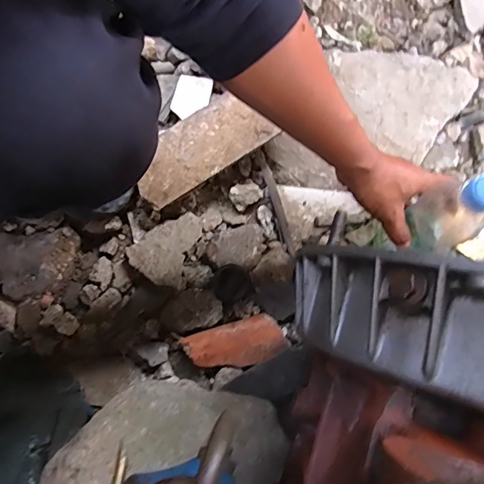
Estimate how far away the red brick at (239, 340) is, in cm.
57.2
